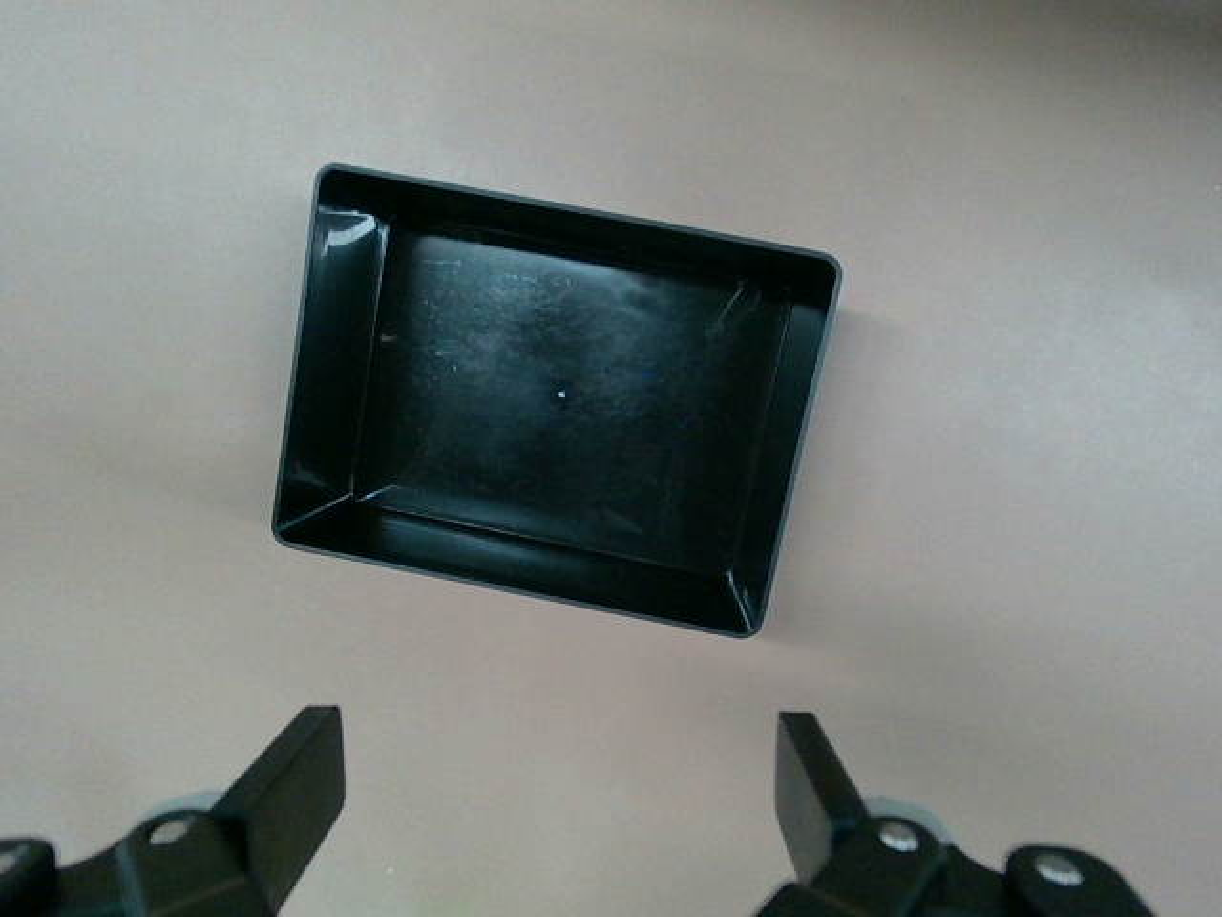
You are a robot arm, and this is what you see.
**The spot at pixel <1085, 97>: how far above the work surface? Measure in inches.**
0.0 inches.

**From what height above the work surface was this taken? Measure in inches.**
21.7 inches.

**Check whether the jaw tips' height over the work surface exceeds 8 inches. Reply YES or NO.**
YES.

